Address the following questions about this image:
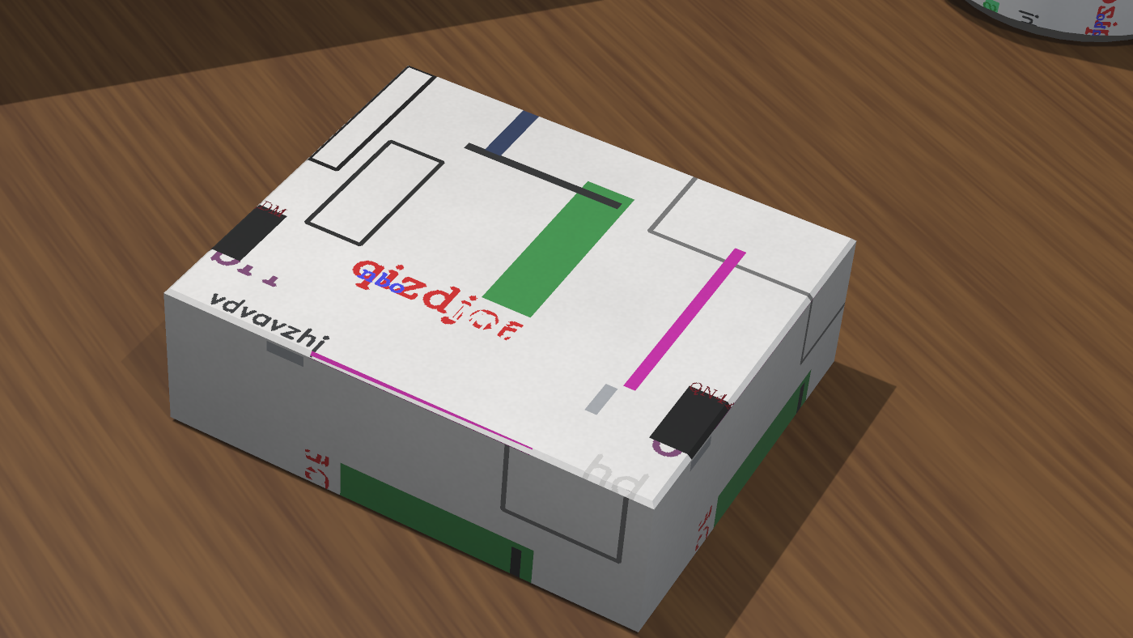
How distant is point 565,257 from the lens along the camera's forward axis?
1.420 ft

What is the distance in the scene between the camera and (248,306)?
41.8 centimetres

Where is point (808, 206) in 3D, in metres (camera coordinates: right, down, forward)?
(0.048, -0.022, 0.497)

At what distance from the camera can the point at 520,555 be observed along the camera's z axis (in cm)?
41.3

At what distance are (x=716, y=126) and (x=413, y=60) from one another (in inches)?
2.57

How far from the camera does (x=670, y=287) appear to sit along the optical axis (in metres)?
0.429

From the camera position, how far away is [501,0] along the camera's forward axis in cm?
54.3

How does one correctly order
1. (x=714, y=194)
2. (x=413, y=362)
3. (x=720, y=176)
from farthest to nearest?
1. (x=720, y=176)
2. (x=714, y=194)
3. (x=413, y=362)

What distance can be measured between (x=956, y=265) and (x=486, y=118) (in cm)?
9.7

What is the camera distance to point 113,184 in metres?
0.487

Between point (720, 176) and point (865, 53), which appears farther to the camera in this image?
point (865, 53)

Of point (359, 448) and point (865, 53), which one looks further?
point (865, 53)

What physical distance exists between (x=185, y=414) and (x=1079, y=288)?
173 mm

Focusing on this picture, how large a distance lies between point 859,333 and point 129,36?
168mm

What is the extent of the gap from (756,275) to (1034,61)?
0.442 ft

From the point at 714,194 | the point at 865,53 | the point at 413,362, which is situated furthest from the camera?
the point at 865,53

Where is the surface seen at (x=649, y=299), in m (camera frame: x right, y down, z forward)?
(0.014, -0.003, 0.426)

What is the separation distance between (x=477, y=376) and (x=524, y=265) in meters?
0.029

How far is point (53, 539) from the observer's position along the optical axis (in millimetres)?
417

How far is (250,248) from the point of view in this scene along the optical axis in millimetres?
429

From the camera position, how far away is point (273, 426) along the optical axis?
1.399 ft

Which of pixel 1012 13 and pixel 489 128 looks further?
pixel 1012 13

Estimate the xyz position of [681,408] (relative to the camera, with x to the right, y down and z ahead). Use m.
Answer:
(0.019, 0.014, 0.406)
